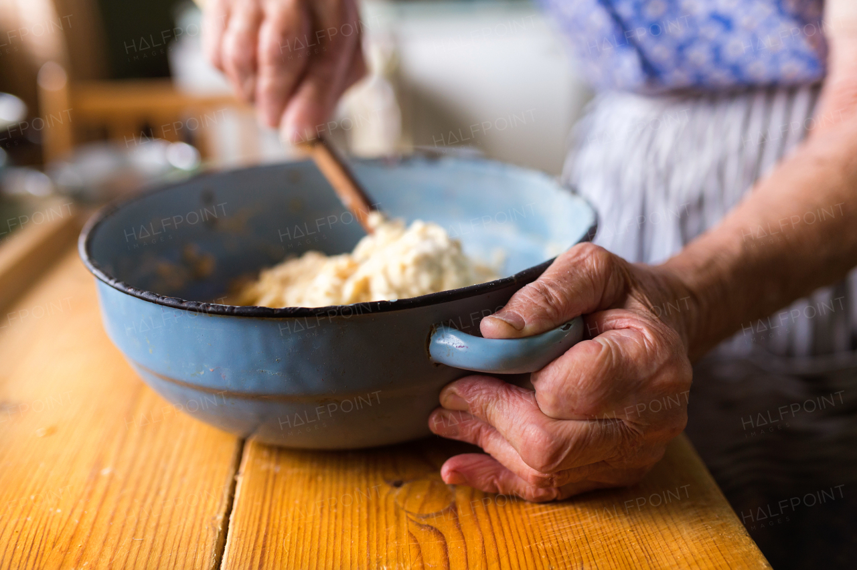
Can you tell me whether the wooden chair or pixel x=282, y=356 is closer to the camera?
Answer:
Pixel x=282, y=356
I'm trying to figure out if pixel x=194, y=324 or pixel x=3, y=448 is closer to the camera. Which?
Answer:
Pixel x=194, y=324
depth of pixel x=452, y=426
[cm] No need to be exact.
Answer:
Approximately 50 centimeters
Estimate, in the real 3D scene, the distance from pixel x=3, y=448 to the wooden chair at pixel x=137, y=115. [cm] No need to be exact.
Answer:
Approximately 105 centimeters
